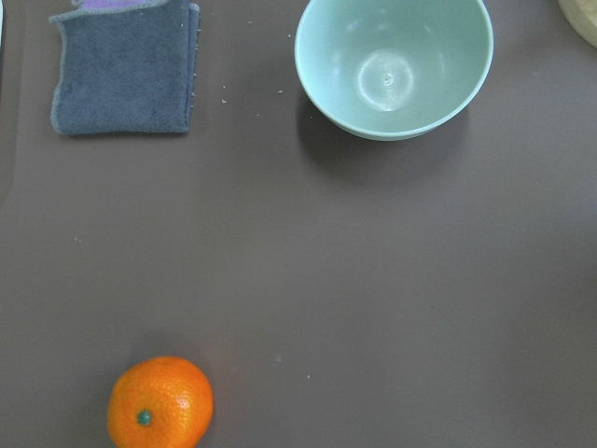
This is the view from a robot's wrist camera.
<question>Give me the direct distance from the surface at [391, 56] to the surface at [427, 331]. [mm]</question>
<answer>~217 mm.</answer>
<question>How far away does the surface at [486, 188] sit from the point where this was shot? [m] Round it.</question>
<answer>~0.33 m.</answer>
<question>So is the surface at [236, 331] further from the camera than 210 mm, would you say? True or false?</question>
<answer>True.</answer>
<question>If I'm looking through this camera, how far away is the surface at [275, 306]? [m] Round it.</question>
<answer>~0.34 m.</answer>
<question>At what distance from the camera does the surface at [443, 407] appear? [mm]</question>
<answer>~314 mm.</answer>
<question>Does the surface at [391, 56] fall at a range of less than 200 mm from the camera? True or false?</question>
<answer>False.</answer>
